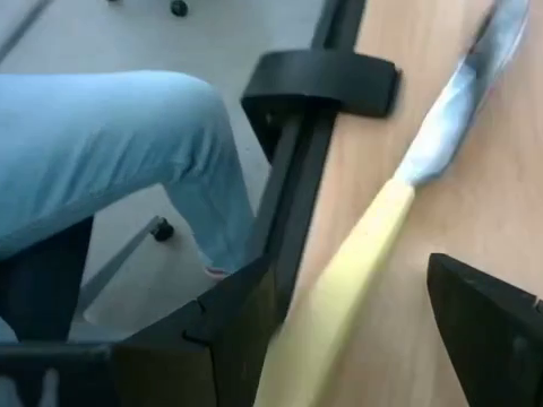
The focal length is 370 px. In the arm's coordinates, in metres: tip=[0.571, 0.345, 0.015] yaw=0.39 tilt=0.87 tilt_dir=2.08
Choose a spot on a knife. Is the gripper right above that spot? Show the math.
Knife: at (449, 107)
Where the gripper would land: (349, 268)
Gap right in the picture ~ 0.036 m
Gap up in the picture ~ 0.048 m
Picture right, in the arm's axes = (cos(yaw), sin(yaw)) = (cos(0.39), sin(0.39)) = (0.925, 0.380)
Picture up, in the arm's axes = (-sin(yaw), cos(yaw)) = (-0.380, 0.925)
Move = gap right * picture right + gap up * picture up = 0.036 * (0.925, 0.380) + 0.048 * (-0.380, 0.925) = (0.015, 0.058) m
Goal = tip + move = (0.571, 0.345) + (0.015, 0.058) = (0.586, 0.403) m
Length of the move = sqrt(0.015**2 + 0.058**2) = 0.060 m
Lined up (within 0.02 m)? 0.060 >= 0.02, so no
